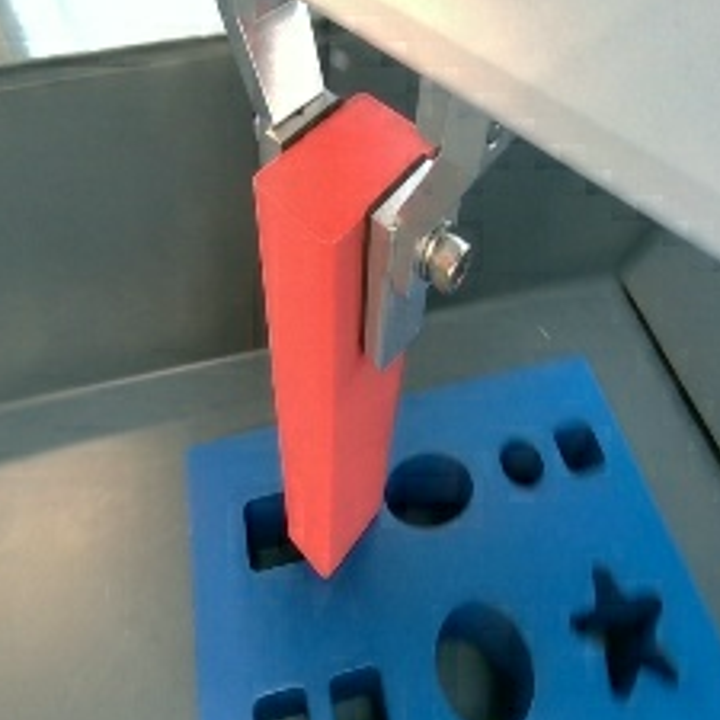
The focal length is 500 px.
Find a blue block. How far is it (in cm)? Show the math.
Position in the image: (520, 619)
Edges: (197, 601), (689, 583)
Size in pixels = sqrt((689 - 197)^2 + (601 - 583)^2) = 492 px
Real size ≈ 22.8 cm
Depth = focal length * real size / size in pixels = 500 * 22.8 / 492 = 23.2 cm
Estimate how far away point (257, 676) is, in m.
0.214
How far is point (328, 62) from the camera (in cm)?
27.4
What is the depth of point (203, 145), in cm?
28.1
